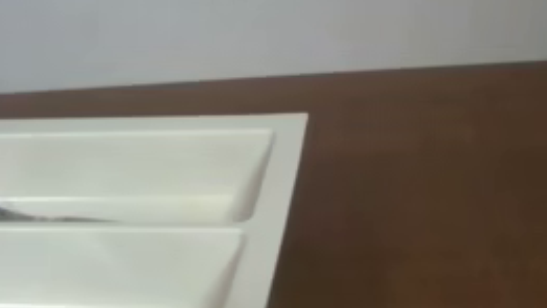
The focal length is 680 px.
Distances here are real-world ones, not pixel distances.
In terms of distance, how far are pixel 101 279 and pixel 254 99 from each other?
0.262 meters

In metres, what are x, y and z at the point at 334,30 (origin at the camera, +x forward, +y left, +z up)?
(0.598, -0.055, 0.109)

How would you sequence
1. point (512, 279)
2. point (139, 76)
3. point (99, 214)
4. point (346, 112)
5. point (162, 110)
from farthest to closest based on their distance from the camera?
point (139, 76)
point (162, 110)
point (346, 112)
point (99, 214)
point (512, 279)

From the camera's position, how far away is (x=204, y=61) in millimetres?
620

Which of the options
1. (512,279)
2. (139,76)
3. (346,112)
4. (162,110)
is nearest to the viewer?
(512,279)

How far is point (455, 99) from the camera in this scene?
1.821 ft

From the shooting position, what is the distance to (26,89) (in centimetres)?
64.4

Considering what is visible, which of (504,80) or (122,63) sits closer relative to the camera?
(504,80)

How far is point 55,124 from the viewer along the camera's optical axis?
46.3 cm

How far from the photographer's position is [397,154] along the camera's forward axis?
49.1cm

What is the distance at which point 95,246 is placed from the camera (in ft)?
1.179

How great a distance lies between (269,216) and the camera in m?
0.353

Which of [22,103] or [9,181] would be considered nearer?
[9,181]

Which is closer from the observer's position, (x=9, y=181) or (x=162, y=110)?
(x=9, y=181)

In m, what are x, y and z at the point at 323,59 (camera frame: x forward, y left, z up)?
(0.612, -0.047, 0.085)

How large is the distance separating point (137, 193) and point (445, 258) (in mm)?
205

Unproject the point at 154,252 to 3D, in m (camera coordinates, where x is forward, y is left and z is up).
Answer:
(0.355, 0.060, -0.050)

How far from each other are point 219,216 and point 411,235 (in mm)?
122

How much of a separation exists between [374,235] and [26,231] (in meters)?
0.195

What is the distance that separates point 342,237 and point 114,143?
159 millimetres

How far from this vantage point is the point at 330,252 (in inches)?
15.83

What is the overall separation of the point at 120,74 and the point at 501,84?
0.340 m

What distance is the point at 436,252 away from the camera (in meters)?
0.391
